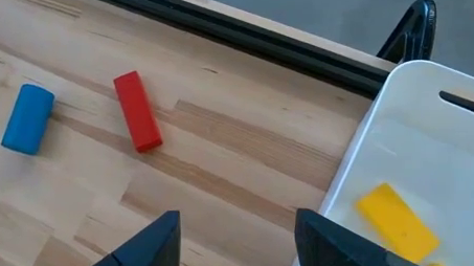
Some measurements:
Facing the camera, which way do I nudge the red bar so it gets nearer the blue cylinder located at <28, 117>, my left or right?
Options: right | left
right

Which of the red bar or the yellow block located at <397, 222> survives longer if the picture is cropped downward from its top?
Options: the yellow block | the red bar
the yellow block

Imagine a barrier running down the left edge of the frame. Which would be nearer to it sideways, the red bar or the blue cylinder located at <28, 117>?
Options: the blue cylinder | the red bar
the blue cylinder

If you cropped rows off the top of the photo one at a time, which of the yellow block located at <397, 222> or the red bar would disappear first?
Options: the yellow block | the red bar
the red bar

